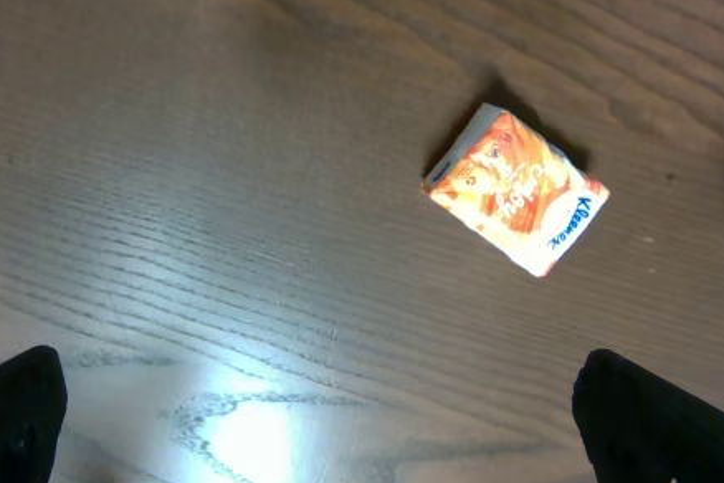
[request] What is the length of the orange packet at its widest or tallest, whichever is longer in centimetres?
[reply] 7.3 cm.
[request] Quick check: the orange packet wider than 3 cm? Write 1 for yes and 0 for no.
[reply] 1
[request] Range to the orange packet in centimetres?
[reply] 24.7 cm.
